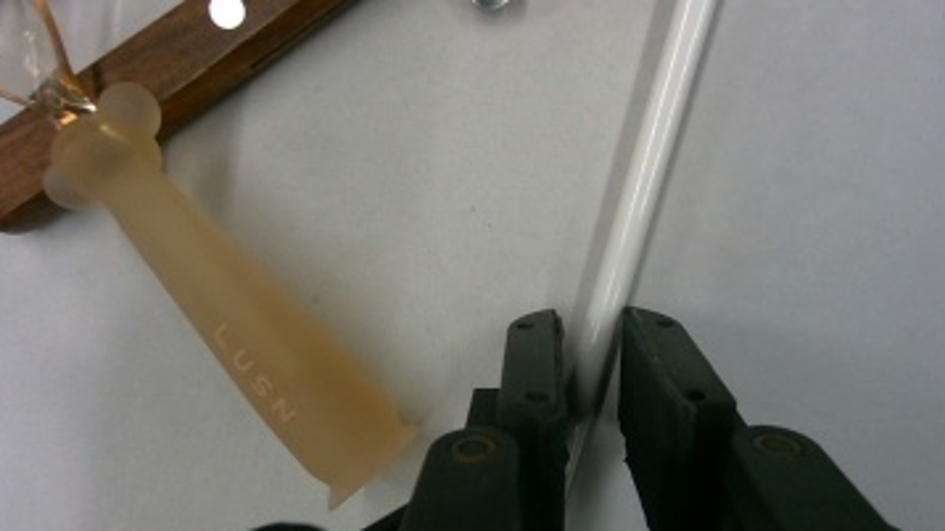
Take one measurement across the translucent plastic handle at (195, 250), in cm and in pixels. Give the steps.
True size ≈ 7.7 cm
Endpoints: (78, 119), (384, 462)
Apparent size = √((384 - 78)² + (462 - 119)²) = 460 px
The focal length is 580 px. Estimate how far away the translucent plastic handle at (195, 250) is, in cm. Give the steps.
Depth = focal length × true size / apparent size = 580 × 7.7 / 460 = 9.7 cm
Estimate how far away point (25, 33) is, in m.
0.112
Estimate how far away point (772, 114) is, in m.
0.108
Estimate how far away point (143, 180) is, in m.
0.097
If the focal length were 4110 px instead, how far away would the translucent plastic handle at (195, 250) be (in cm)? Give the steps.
Depth = focal length × true size / apparent size = 4110 × 7.7 / 460 = 68.8 cm
